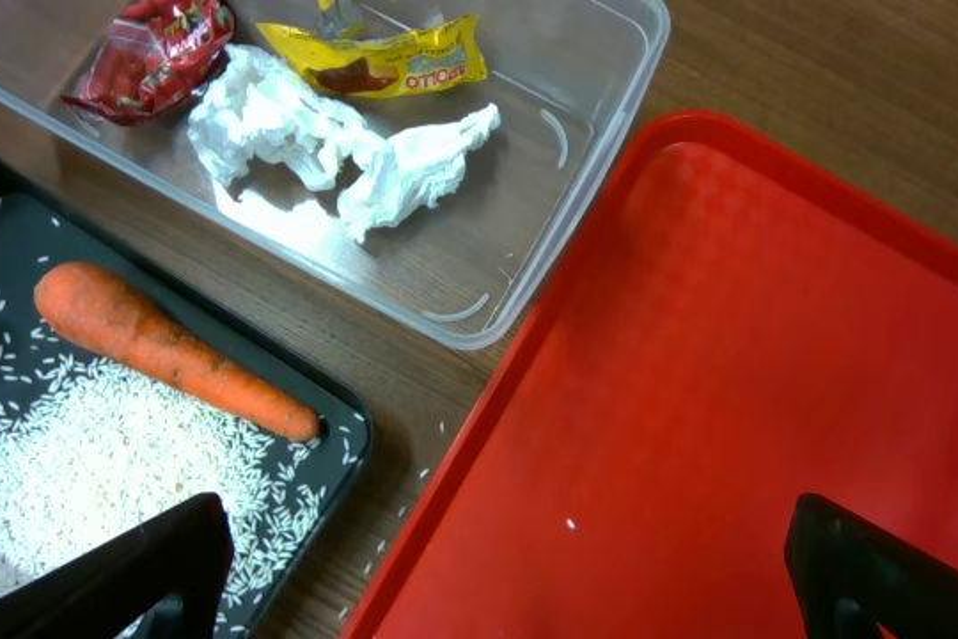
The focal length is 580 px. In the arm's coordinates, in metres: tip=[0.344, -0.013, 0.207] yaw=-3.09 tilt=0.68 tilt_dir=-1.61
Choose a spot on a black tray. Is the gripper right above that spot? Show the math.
Black tray: pixel (6, 215)
Spot straight below the gripper: (480, 474)
Gap right in the picture ≈ -0.265 m
Gap up in the picture ≈ 0.137 m
Picture right, in the arm's axes = (cos(yaw), sin(yaw)) = (cos(-3.09), sin(-3.09)) = (-0.999, -0.052)
Picture up, in the arm's axes = (-sin(yaw), cos(yaw)) = (0.052, -0.999)
Move = gap right × picture right + gap up × picture up = -0.265 × (-0.999, -0.052) + 0.137 × (0.052, -0.999) = (0.272, -0.123) m
New position = tip + move = (0.344, -0.013) + (0.272, -0.123) = (0.616, -0.136) m
Distance to move = √(0.272² + (-0.123)²) = 0.299 m
Lined up (within 0.02 m)? 0.299 ≥ 0.02, so no
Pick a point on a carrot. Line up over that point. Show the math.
Carrot: pixel (93, 307)
Spot straight below the gripper: (480, 474)
Gap right in the picture ≈ -0.189 m
Gap up in the picture ≈ 0.078 m
Picture right, in the arm's axes = (cos(yaw), sin(yaw)) = (cos(-3.09), sin(-3.09)) = (-0.999, -0.052)
Picture up, in the arm's axes = (-sin(yaw), cos(yaw)) = (0.052, -0.999)
Move = gap right × picture right + gap up × picture up = -0.189 × (-0.999, -0.052) + 0.078 × (0.052, -0.999) = (0.193, -0.068) m
New position = tip + move = (0.344, -0.013) + (0.193, -0.068) = (0.537, -0.081) m
Distance to move = √(0.193² + (-0.068)²) = 0.205 m
Lined up before the move (within 0.02 m)? 0.205 ≥ 0.02, so no
